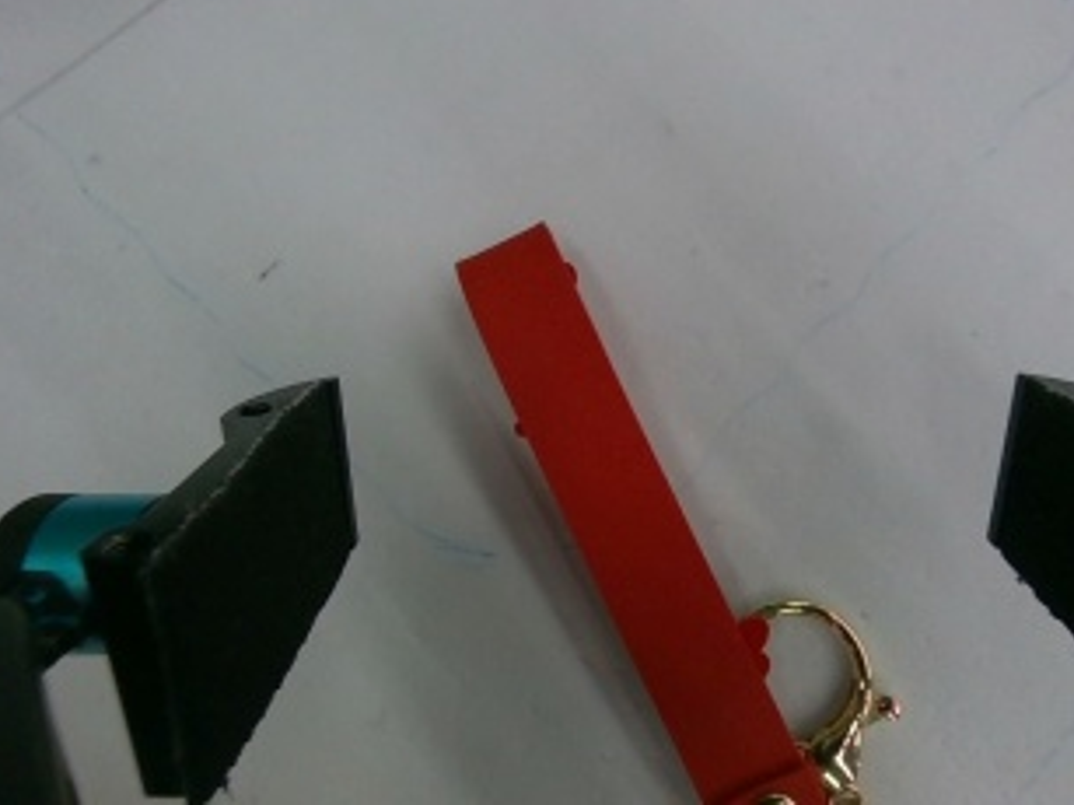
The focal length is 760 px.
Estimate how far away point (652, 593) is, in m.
0.110
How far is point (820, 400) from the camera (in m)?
0.127
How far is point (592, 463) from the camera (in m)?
0.112
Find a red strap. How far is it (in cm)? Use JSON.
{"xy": [578, 421], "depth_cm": 11.3}
